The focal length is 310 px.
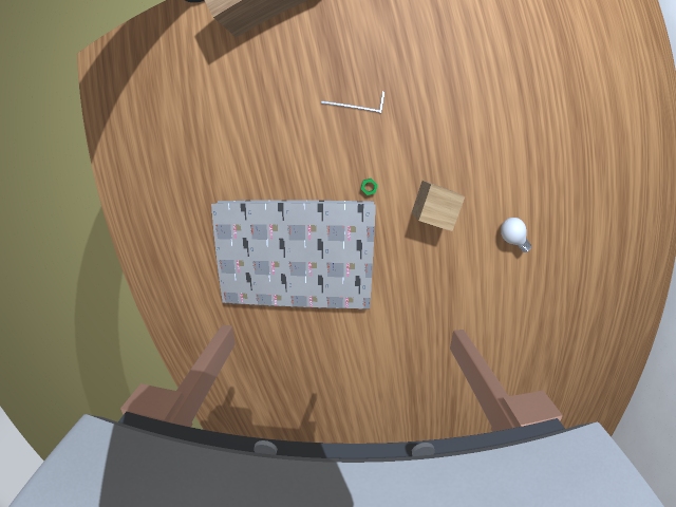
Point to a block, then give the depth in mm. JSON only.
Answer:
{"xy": [437, 206], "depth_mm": 360}

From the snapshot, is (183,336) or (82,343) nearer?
(183,336)

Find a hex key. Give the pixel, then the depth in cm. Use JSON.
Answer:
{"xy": [357, 107], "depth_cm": 36.4}

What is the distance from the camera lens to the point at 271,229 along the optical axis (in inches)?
15.72

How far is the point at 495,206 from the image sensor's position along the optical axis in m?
0.40

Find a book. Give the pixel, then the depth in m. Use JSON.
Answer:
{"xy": [295, 252], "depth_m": 0.409}

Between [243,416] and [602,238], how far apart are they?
29.60 inches

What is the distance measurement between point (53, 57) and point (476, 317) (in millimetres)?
1863

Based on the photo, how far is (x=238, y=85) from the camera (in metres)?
0.36

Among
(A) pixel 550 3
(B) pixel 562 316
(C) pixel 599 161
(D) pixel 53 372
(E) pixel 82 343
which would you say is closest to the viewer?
(A) pixel 550 3

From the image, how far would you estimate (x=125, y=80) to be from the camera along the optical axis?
0.35m

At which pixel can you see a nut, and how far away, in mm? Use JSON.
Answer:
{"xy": [365, 191], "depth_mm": 393}

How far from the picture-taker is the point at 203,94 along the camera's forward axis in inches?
14.25

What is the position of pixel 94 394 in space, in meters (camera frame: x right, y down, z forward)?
(-1.563, 0.905, 1.446)

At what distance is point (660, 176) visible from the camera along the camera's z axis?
362mm

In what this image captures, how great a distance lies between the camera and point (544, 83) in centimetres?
33.8

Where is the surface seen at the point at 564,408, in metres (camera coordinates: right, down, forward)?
(0.536, 0.366, 0.544)

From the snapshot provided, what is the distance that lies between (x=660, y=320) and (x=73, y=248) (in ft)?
7.05

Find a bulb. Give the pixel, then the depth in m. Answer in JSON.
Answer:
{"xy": [515, 233], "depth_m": 0.377}

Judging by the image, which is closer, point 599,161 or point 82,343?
point 599,161

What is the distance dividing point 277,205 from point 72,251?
1.39 metres

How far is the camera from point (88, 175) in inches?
39.43
